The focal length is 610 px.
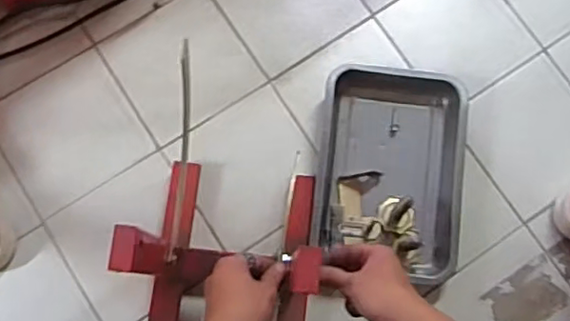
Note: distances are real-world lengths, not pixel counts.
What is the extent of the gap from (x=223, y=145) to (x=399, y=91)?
29.1 centimetres

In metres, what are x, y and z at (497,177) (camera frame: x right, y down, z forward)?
(0.336, 0.027, 0.964)

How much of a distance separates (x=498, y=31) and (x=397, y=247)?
408 mm

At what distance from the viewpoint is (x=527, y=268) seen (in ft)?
3.109

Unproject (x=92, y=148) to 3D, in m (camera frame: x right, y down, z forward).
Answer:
(-0.302, -0.020, 0.959)

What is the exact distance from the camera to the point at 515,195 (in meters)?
0.962

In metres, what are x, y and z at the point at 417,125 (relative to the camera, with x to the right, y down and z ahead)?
(0.211, -0.056, 0.971)

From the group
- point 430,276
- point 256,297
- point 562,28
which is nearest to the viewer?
point 256,297

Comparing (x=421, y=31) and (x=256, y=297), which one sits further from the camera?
(x=421, y=31)

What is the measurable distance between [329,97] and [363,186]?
0.148m

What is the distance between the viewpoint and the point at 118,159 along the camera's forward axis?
0.960m

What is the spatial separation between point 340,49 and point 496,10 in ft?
0.941

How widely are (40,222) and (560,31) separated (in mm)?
902

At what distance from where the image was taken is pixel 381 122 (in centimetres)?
96.6

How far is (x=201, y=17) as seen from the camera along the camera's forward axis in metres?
0.998

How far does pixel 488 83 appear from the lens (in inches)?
38.40

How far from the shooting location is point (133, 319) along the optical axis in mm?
923

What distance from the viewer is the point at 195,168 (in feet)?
3.060

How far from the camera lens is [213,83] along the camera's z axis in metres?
0.974

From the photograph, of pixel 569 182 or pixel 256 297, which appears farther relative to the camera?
pixel 569 182

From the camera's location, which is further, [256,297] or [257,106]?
[257,106]

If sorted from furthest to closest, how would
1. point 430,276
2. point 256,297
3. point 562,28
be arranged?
point 562,28 > point 430,276 > point 256,297

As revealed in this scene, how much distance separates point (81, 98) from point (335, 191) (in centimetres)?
43.1
